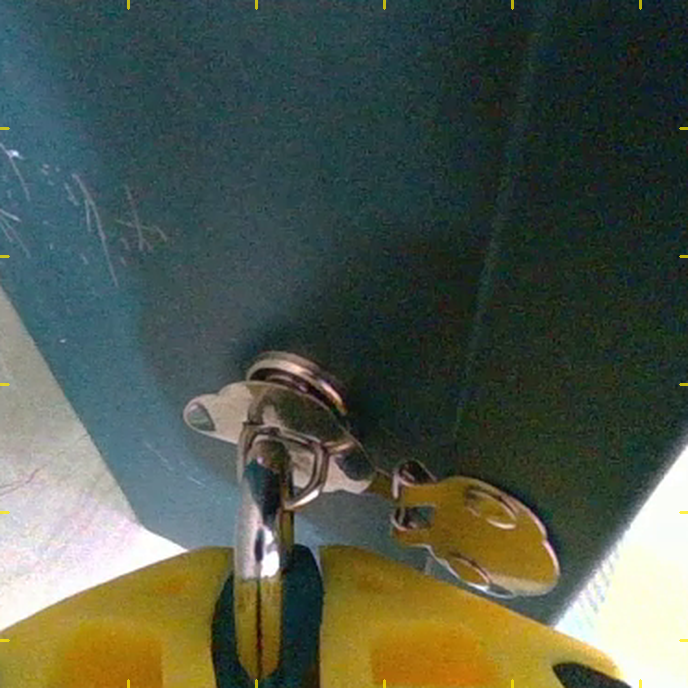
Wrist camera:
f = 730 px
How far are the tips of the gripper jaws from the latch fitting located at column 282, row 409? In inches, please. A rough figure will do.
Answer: 1in
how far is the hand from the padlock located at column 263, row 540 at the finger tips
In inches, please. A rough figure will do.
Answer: 1in
